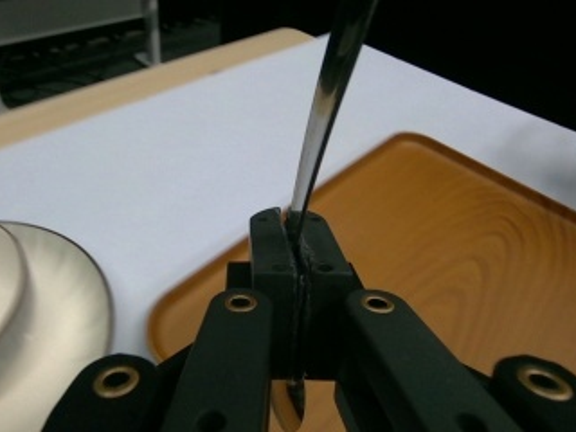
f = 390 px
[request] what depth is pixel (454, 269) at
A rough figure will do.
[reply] About 0.34 m
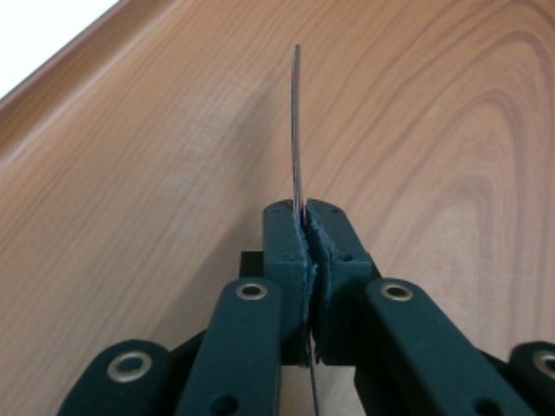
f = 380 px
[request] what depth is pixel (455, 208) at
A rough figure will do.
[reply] About 0.13 m
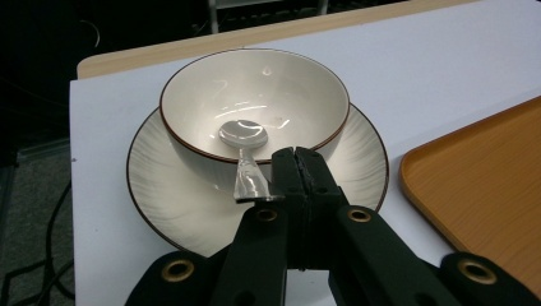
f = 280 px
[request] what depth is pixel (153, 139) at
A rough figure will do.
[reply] About 0.21 m
